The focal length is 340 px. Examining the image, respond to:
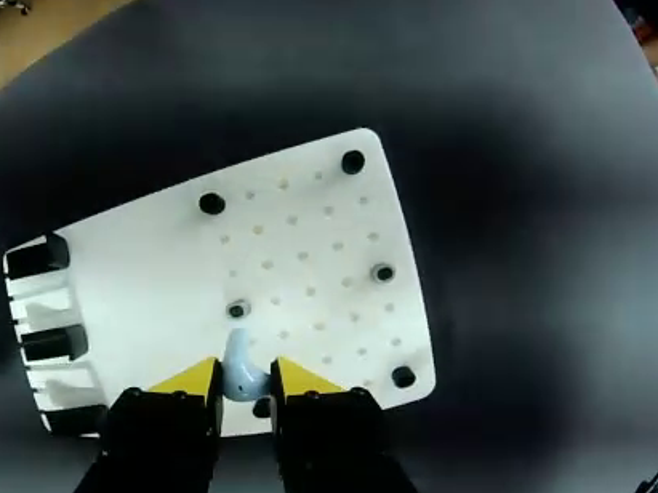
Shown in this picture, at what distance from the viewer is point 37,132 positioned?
0.192 meters

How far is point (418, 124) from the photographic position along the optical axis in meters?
0.192

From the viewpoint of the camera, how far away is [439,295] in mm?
190

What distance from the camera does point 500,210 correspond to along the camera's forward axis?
192 mm

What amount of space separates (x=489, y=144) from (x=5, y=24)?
2.405 m

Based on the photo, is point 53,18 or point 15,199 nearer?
point 15,199

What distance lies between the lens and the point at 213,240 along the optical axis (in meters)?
0.184

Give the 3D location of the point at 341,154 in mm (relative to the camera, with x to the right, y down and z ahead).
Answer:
(8, -51, 186)

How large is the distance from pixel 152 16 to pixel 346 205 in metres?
0.213

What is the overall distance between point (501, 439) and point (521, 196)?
0.163 metres

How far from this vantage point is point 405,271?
18.5cm

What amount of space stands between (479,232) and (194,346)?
182 mm

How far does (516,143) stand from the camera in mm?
193

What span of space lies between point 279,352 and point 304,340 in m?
0.016

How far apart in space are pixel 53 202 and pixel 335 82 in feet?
0.721

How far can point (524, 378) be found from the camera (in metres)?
0.190

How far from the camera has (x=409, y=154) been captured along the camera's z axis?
7.55 inches

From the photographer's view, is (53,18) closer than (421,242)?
No

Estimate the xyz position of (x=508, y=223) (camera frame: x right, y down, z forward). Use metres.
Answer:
(0.114, -0.014, 0.192)

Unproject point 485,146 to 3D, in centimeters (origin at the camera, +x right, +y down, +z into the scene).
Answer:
(10.2, -6.1, 19.3)

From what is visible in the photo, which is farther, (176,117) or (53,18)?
(53,18)
